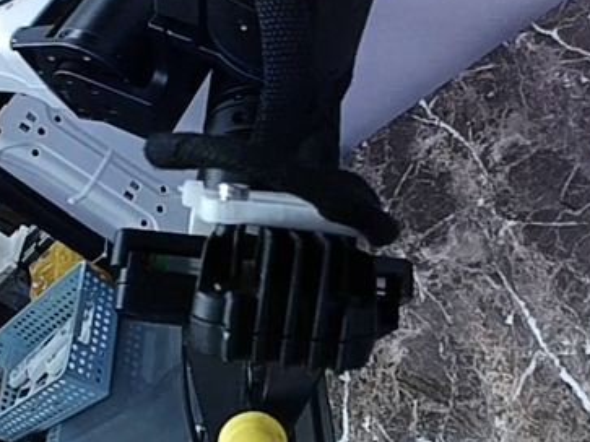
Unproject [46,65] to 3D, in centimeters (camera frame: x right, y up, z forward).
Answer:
(-11.0, 7.1, 22.5)

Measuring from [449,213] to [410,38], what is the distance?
226mm

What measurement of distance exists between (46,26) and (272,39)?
0.126 meters

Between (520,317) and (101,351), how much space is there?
552 mm

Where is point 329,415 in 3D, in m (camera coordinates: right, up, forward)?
(0.032, -0.168, 0.465)

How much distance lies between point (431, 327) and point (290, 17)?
0.352 metres

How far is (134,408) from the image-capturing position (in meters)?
0.643

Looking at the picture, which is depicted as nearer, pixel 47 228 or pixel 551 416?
pixel 551 416

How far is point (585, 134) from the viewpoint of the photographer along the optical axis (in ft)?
1.473

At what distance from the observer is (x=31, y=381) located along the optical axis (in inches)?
32.02

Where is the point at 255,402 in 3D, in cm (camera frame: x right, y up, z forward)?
(-1.3, -6.4, 19.0)

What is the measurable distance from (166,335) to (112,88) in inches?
20.53

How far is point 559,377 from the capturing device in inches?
13.87

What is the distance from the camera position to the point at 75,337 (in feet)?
2.230

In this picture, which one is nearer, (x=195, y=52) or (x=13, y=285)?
(x=195, y=52)

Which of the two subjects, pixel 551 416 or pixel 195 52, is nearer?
pixel 195 52

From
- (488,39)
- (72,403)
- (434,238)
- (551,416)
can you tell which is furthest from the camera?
(72,403)

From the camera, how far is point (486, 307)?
0.427 metres

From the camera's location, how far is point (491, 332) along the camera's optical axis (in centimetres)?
41.1

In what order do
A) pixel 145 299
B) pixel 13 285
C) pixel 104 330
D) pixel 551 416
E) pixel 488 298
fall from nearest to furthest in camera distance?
pixel 145 299 < pixel 551 416 < pixel 488 298 < pixel 104 330 < pixel 13 285

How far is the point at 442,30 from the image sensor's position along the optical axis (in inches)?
23.84

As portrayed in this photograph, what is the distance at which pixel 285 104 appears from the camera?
18.7cm

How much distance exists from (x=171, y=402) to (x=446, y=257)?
34.9cm
